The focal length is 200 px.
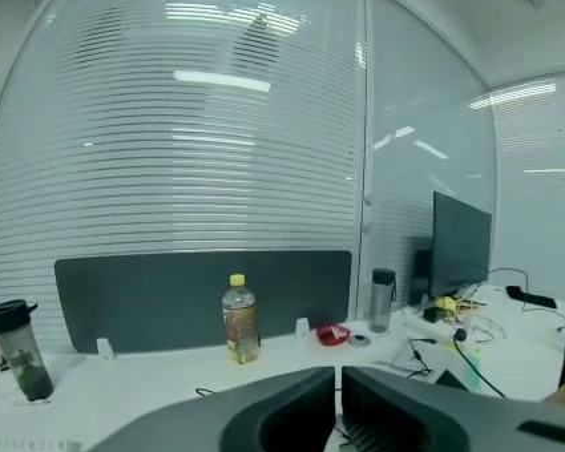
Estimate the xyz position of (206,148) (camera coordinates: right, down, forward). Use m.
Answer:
(-0.198, -0.202, 0.525)

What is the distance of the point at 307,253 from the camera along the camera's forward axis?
21.42 inches

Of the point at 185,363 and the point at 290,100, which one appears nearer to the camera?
the point at 185,363

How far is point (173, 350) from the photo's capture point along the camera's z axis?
0.45 m

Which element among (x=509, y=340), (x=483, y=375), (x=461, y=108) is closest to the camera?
(x=483, y=375)

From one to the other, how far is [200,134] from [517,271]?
73.78 inches

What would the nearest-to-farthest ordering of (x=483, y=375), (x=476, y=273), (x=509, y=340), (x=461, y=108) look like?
(x=483, y=375) < (x=509, y=340) < (x=476, y=273) < (x=461, y=108)

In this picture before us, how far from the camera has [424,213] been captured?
73.0 cm

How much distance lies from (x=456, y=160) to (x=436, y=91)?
39.0 cm

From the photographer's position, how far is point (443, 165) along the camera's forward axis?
0.78m

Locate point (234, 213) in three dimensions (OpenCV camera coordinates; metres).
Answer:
(-0.124, -0.034, 0.538)

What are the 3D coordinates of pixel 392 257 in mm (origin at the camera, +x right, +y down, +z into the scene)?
(412, 109, 669)

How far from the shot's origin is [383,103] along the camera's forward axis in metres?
0.67

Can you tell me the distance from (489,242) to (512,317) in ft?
1.45

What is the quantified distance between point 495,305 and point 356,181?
3.070 ft

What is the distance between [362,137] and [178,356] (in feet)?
2.78

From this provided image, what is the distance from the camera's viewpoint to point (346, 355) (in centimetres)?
41.5

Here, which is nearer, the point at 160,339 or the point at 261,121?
the point at 160,339

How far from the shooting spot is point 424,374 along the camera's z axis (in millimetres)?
283

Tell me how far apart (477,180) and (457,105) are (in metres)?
0.48

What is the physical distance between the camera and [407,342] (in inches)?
16.62

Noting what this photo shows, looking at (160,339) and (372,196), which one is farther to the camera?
(372,196)

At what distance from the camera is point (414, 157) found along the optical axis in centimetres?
71.5
